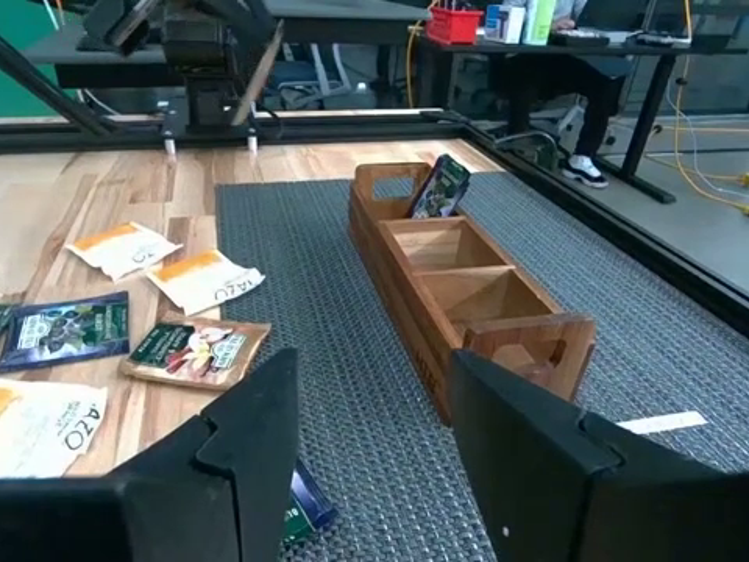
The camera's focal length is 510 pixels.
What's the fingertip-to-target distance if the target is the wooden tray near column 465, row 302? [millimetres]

Approximately 239 mm.

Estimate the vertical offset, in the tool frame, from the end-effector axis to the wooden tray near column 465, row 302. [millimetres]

Down: 74 mm.

